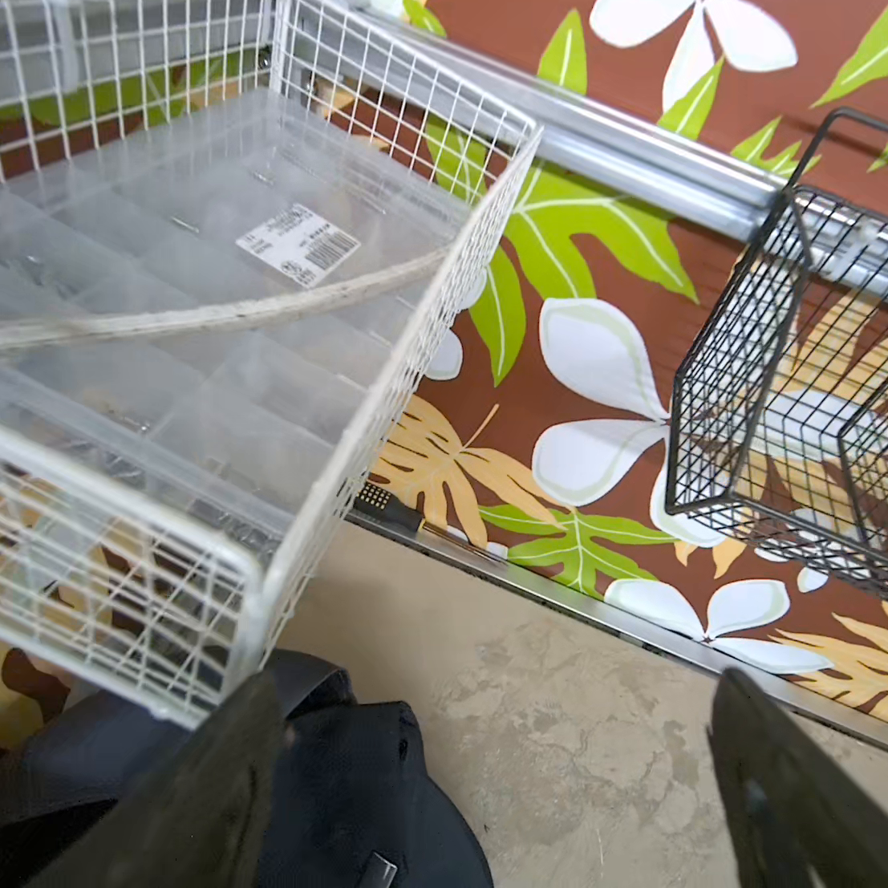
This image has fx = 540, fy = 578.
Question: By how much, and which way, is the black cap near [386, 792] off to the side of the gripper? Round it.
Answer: The left/right gap between the gripper fingers and the black cap near [386, 792] measures 3 in left.

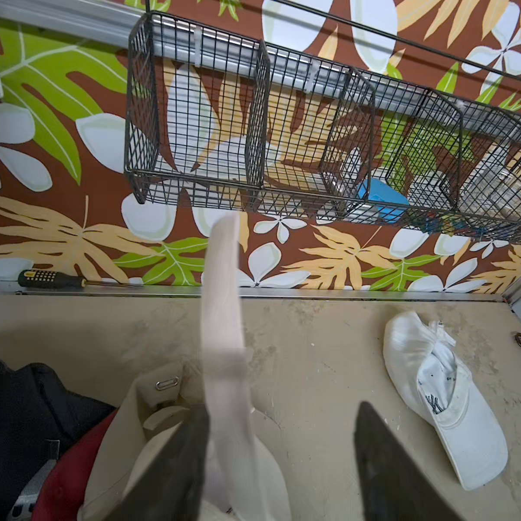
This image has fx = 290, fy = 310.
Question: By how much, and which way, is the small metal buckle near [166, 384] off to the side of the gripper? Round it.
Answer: The left/right gap between the gripper fingers and the small metal buckle near [166, 384] measures 5 in left.

